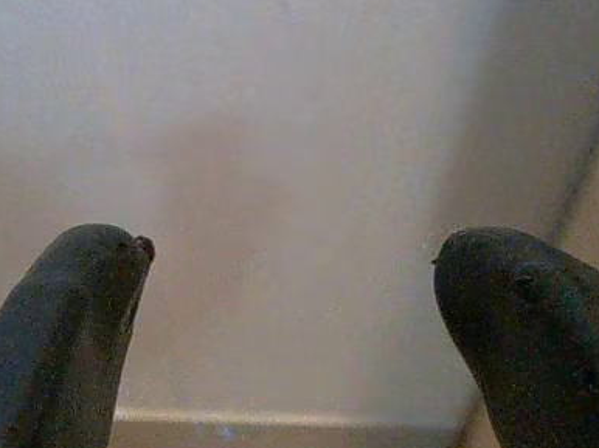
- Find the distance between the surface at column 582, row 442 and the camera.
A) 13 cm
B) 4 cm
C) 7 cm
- C
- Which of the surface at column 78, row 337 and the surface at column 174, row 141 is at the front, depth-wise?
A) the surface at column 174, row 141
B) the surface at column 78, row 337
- B
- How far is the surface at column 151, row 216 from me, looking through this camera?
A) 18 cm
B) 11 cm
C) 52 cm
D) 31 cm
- C
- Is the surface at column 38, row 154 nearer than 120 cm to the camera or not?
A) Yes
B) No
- A
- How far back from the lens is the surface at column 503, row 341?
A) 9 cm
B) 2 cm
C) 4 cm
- A
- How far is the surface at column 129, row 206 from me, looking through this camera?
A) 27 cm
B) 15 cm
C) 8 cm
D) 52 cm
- D
